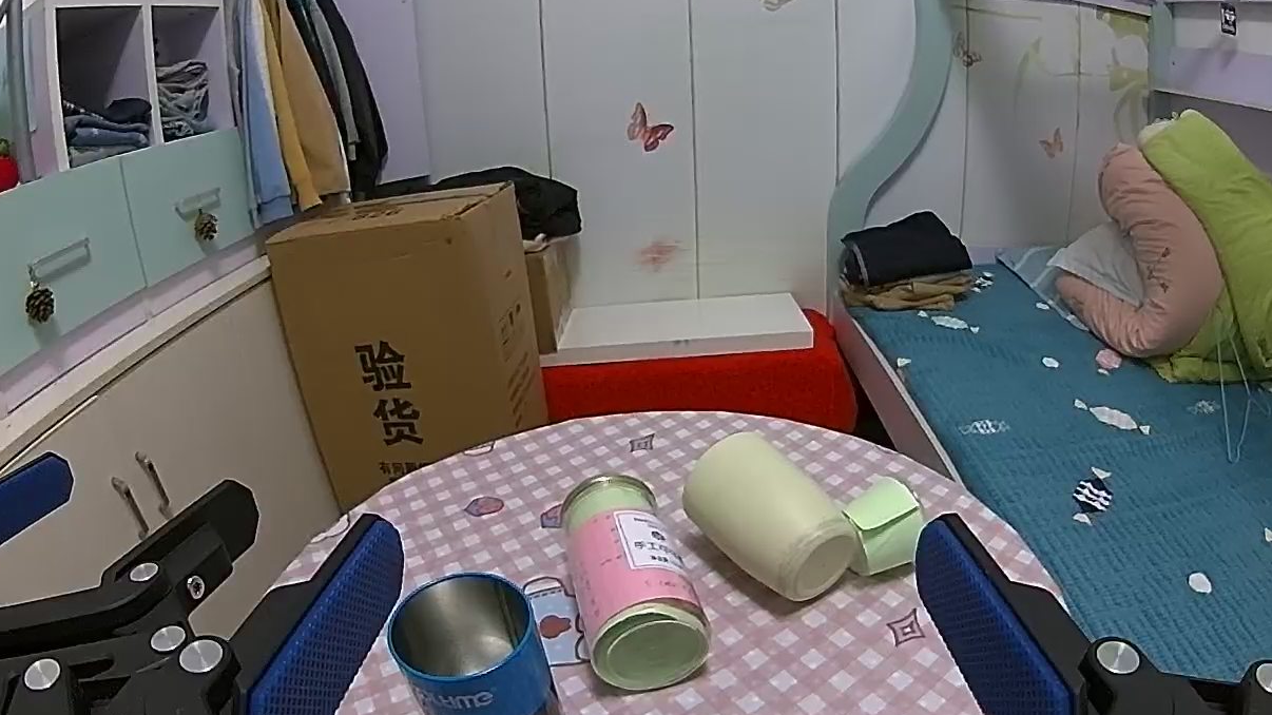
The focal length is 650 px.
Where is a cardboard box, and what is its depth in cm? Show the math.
Position in the image: (555, 264)
Edge pixels: (551, 239), (551, 351)
Size in the image = 351 - 239 = 112 px
Actual size ≈ 28.6 cm
Depth = focal length * actual size / size in the image = 650 * 28.6 / 112 = 166.0 cm
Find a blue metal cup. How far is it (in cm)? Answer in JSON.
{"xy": [467, 650], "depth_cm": 26.1}
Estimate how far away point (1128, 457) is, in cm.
90.4
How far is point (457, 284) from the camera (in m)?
1.099
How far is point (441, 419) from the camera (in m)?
1.210
